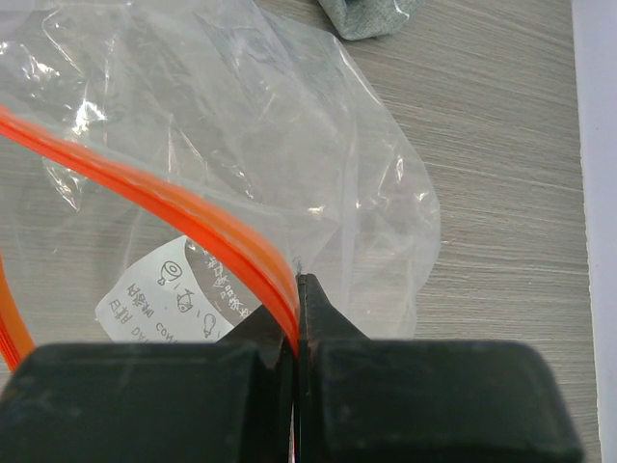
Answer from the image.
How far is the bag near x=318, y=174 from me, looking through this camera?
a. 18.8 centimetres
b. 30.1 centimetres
b
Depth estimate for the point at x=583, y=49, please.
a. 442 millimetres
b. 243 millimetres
a
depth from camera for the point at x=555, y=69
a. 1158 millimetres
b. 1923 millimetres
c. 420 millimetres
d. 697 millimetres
c
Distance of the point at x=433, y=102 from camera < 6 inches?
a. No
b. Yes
a
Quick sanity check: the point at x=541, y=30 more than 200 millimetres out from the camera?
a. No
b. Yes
b
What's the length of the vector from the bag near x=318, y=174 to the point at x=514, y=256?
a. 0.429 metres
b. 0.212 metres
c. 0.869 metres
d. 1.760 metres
b
